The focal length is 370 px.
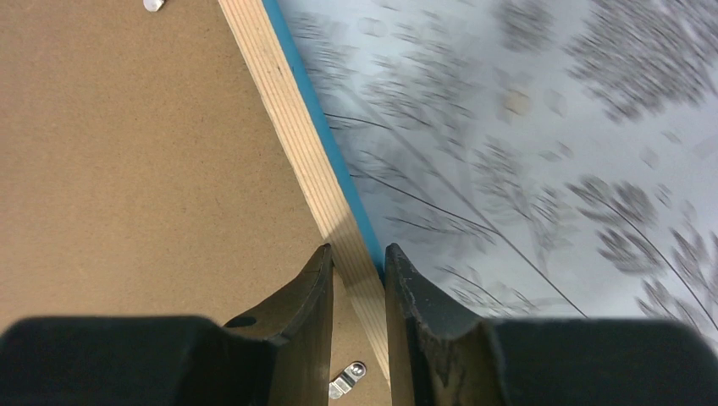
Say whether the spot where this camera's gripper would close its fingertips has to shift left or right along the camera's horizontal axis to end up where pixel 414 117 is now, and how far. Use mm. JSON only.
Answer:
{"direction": "right", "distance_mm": 21}

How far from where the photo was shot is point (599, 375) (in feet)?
0.10

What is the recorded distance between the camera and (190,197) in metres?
0.15

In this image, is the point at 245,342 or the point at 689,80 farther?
the point at 689,80

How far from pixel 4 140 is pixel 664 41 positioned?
26.7 centimetres

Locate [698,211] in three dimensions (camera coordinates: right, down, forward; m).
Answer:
(0.125, 0.001, 0.134)

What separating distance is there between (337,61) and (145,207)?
0.10 metres

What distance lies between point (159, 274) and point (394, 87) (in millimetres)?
130

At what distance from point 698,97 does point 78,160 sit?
0.24 meters

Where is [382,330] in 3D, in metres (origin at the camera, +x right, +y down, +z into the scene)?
(0.008, 0.050, 0.149)

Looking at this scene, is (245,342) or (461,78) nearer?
(245,342)

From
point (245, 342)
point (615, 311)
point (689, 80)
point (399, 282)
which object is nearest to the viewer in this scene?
point (245, 342)

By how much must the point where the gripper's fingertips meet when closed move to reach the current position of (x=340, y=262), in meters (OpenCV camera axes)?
(-0.008, 0.004, -0.004)

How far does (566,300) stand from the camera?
0.15m

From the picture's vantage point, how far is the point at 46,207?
16.4 centimetres

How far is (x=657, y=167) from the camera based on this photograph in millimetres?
134

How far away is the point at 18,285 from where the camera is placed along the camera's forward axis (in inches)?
6.86

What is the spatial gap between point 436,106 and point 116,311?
17.2cm

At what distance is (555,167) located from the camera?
14.0 centimetres

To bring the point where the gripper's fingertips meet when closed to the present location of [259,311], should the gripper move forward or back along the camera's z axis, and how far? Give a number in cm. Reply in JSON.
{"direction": "back", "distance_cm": 6.9}

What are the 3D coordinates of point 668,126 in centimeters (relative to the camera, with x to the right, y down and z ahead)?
(11.0, -2.9, 13.0)

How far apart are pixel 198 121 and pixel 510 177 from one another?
5.00 inches

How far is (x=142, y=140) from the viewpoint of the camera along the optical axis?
0.15 metres

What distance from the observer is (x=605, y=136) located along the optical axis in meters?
0.14

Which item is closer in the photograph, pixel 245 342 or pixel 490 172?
pixel 245 342

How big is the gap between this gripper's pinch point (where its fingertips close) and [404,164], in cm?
4.0

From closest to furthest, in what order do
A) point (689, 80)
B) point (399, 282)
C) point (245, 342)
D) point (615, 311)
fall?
point (245, 342), point (399, 282), point (689, 80), point (615, 311)
